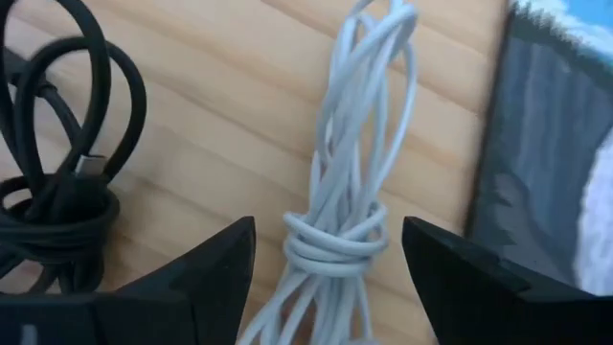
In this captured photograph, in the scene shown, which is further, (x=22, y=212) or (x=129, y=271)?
(x=129, y=271)

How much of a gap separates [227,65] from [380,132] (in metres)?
0.08

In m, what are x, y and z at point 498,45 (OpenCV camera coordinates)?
(0.100, -0.066, 0.158)

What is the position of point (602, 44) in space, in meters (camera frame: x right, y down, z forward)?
(0.141, -0.061, 0.146)

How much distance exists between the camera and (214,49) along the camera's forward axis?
15.3 centimetres

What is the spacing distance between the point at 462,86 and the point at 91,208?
17.2cm

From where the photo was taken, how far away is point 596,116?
0.467ft

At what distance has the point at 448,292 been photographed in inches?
3.05

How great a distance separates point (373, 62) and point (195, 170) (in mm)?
91

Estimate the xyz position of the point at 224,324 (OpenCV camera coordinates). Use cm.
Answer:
(-2.0, 3.7, 7.6)

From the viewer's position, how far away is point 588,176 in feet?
0.46

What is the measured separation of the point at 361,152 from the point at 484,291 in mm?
87

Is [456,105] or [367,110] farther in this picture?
[456,105]

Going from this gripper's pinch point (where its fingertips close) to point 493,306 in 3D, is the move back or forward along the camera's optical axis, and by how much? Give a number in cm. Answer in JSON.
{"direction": "back", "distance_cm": 4.7}

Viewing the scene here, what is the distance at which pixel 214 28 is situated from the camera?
154 millimetres

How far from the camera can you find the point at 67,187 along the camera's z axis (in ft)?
0.34

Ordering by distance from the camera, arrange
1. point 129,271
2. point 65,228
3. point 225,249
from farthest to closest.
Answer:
point 129,271
point 65,228
point 225,249

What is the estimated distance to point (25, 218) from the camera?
0.10 m

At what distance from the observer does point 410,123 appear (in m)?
0.16

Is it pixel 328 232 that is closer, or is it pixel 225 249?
pixel 225 249

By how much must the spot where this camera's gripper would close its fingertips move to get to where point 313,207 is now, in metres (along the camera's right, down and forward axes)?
(-0.007, -0.006, 0.010)

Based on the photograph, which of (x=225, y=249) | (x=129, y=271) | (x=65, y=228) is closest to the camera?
(x=225, y=249)

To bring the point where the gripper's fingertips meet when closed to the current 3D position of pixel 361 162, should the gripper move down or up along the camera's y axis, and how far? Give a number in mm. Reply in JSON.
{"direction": "up", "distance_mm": 24}

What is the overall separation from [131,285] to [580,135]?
18.4 cm

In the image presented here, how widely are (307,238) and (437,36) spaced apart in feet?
0.41

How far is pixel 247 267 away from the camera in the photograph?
0.09 m

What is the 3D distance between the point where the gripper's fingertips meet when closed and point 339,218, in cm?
1.4
